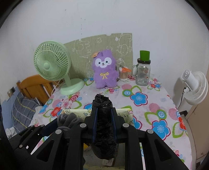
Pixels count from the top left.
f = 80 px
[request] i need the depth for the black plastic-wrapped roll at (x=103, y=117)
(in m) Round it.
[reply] 0.12 m.
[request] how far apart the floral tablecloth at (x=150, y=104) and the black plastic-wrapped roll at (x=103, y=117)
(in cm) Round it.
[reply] 27 cm.
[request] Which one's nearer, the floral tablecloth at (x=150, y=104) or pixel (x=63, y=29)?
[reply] The floral tablecloth at (x=150, y=104).
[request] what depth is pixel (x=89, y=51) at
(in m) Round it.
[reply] 0.46 m.
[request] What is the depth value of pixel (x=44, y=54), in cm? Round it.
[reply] 26 cm.
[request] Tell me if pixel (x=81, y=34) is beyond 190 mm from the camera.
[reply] Yes.
